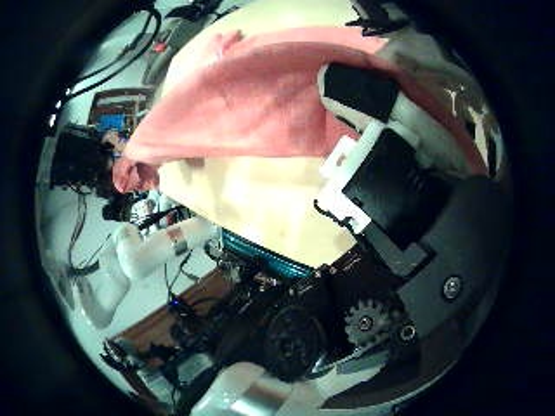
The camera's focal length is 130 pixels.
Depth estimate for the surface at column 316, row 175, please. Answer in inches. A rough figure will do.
The surface at column 316, row 175 sits about 8 in away.

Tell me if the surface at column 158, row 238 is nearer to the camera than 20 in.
yes

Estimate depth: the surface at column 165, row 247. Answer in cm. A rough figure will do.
27 cm.

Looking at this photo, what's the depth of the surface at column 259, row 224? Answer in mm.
272 mm, roughly.

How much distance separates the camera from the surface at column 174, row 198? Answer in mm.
That's 470 mm.

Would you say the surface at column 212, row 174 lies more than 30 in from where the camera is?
no

